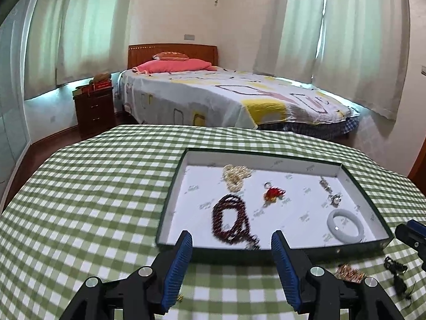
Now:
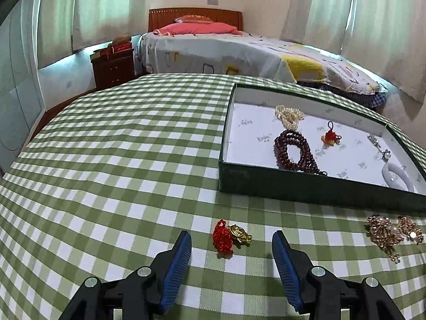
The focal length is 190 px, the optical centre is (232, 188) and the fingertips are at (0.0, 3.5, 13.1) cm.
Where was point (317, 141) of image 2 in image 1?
[258, 200]
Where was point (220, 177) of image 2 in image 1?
[160, 250]
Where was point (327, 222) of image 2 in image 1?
[251, 283]
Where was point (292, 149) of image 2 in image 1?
[229, 214]
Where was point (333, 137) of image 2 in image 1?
[276, 193]
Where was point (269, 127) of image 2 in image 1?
[213, 191]
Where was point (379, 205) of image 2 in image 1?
[315, 257]
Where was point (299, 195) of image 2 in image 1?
[226, 262]
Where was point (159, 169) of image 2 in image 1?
[119, 238]
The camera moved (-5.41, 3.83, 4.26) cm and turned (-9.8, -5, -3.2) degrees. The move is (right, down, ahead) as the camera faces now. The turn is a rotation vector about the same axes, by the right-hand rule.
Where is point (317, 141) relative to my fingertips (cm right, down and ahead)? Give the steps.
In image 1: (258, 200)
Lens distortion: too large to triangulate
Depth: about 24.5 cm
Right of the camera: about 12.1 cm
Down from the camera: about -6.7 cm
Offset = (right, down, depth) - fingertips = (12.1, -6.7, 24.5) - (0.0, 3.5, 13.1) = (12.1, -10.2, 11.4) cm
Between the fingers? no
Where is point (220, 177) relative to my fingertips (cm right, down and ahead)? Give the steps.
In image 1: (160, 250)
Lens distortion: too large to triangulate
Depth: about 15.3 cm
Right of the camera = (x - centre x) * depth / focal length = (220 - 232) * 15.3 / 190 = -1.0 cm
Down from the camera = (y - centre y) * depth / focal length = (177 - 188) * 15.3 / 190 = -0.9 cm
Offset = (right, down, depth) - fingertips = (-1.0, -0.9, 15.3) - (0.0, 3.5, 13.1) = (-1.0, -4.4, 2.2) cm
Between the fingers? no
